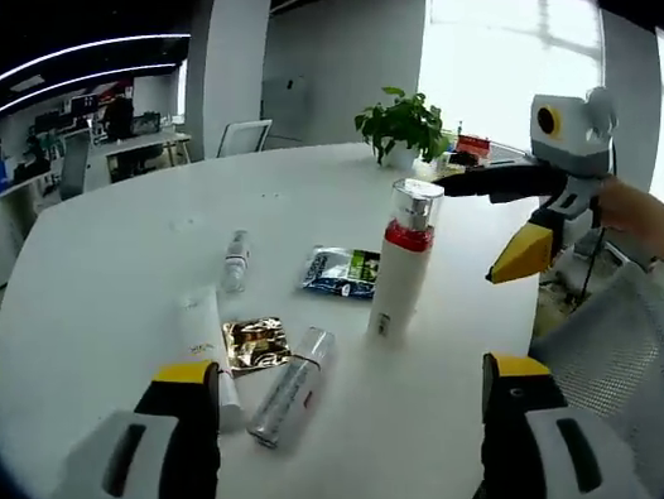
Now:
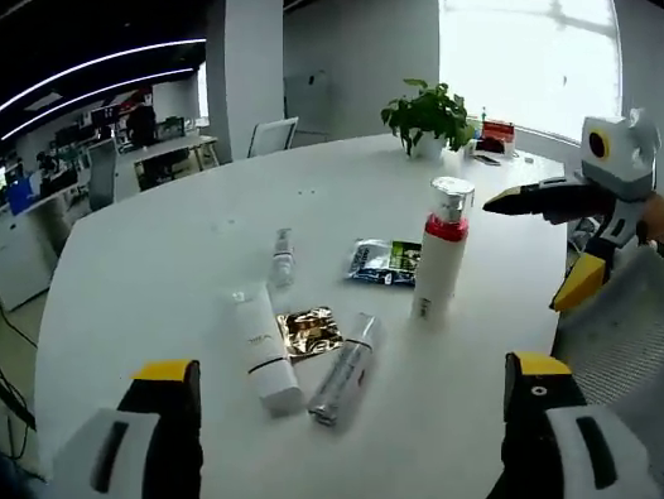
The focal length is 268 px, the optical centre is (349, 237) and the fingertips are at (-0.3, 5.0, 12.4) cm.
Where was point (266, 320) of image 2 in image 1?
[210, 328]
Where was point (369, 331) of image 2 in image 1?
[319, 348]
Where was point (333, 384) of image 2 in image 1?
[276, 405]
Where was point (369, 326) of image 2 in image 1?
[319, 342]
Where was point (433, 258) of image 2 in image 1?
[393, 269]
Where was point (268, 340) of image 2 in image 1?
[209, 351]
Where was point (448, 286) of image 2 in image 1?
[410, 300]
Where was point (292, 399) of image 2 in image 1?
[231, 417]
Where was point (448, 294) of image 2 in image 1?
[410, 310]
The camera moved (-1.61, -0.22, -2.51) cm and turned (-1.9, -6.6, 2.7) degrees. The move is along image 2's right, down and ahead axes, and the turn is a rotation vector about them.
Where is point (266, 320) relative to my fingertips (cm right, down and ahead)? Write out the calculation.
In image 1: (210, 328)
Lens distortion: too large to triangulate
Depth by eye ≈ 26.6 cm
Right of the camera ≈ -8.7 cm
Down from the camera ≈ 8.8 cm
Offset = (right, down, depth) - fingertips = (-8.7, 8.8, 26.6) - (-0.3, 5.0, 12.4) = (-8.4, 3.8, 14.2) cm
Between the fingers? no
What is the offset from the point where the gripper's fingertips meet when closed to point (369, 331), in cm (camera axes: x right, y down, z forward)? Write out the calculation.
In image 1: (319, 348)
Lens distortion: too large to triangulate
Depth by eye ≈ 25.5 cm
Right of the camera ≈ 2.0 cm
Down from the camera ≈ 9.4 cm
Offset = (right, down, depth) - fingertips = (2.0, 9.4, 25.5) - (-0.3, 5.0, 12.4) = (2.3, 4.4, 13.1) cm
Between the fingers? no
